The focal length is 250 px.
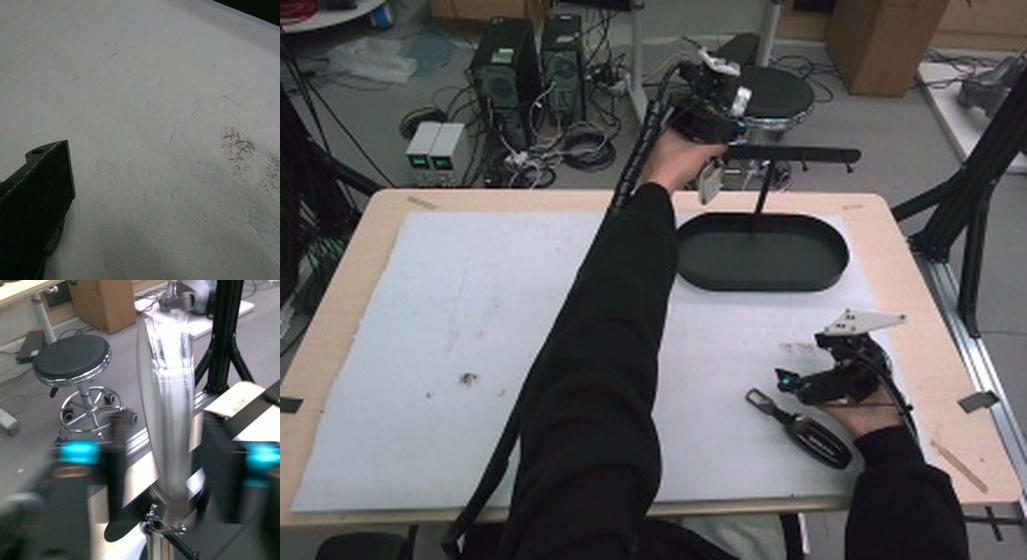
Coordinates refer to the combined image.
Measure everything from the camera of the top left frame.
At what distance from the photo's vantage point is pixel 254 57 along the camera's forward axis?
0.537 feet

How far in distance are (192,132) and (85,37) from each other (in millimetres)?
116

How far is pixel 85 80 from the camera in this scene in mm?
174

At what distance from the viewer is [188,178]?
0.128m

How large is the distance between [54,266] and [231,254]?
0.079 metres

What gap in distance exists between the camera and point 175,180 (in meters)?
0.129

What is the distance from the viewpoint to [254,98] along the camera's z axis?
14.7 cm

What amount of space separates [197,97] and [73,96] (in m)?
0.080

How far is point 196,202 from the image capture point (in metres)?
0.121

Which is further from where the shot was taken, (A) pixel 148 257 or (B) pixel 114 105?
(B) pixel 114 105

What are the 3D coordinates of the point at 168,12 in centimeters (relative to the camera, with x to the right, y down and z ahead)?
(2.3, -10.2, 20.1)

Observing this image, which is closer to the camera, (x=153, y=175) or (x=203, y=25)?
(x=153, y=175)

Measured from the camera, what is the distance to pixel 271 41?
0.556ft

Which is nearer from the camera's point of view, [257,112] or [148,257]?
[148,257]

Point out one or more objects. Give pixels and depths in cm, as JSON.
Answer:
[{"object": "white foam sheet", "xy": [151, 117], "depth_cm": 15.1}]

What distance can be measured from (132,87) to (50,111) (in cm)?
5.3

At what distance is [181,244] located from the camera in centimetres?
11.3

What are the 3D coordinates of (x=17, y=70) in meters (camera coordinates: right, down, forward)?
(-0.086, -0.049, 0.188)
